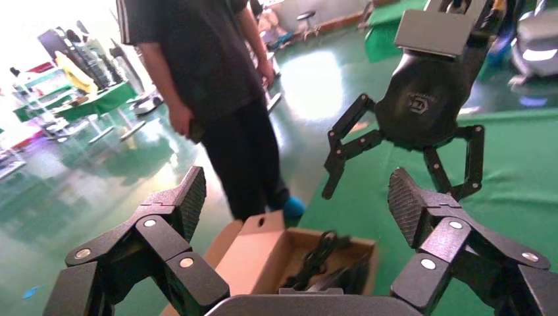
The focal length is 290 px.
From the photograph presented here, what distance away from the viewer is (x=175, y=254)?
9.0 centimetres

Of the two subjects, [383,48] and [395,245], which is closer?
[395,245]

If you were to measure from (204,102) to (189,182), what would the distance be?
0.981 meters

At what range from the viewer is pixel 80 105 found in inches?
131.52

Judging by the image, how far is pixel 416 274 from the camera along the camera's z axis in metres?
0.080

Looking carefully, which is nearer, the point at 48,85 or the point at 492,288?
the point at 492,288

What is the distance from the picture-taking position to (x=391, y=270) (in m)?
0.485

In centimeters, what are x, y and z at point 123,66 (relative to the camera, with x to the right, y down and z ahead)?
(-198.7, -120.2, 361.5)

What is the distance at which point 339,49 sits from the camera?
152.99 inches

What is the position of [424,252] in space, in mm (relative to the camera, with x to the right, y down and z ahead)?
(46, 29, 89)

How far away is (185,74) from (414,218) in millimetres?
1024

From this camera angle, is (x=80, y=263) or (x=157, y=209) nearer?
(x=80, y=263)

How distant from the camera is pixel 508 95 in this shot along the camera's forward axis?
6.071 feet

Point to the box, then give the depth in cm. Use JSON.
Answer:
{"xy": [253, 253], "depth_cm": 57.5}

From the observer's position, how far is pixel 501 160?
22.82 inches

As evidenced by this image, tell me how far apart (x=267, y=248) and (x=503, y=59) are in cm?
237.8

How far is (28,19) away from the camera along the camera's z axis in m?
3.688

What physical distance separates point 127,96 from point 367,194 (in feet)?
12.310
